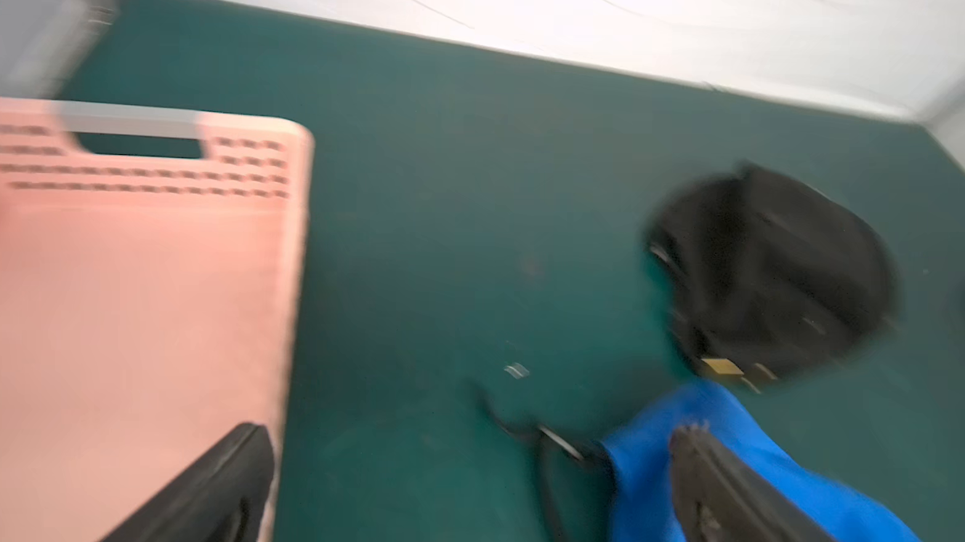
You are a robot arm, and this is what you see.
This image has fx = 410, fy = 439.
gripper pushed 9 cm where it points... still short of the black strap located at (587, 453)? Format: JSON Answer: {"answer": true}
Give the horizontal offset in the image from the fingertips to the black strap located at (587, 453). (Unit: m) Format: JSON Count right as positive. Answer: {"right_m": 0.080}
